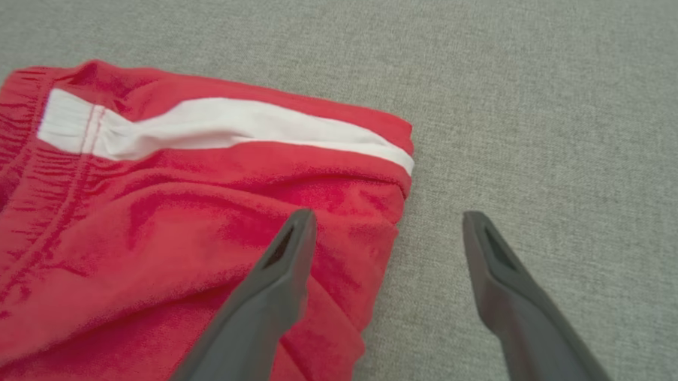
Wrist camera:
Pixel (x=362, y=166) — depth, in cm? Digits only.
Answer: 13.2
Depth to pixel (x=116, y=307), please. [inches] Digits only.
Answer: 4.4
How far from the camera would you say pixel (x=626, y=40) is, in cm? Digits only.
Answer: 19.7
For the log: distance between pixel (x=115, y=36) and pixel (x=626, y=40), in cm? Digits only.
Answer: 29.8
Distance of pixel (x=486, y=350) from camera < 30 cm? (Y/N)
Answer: Y
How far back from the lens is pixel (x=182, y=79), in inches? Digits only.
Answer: 6.0
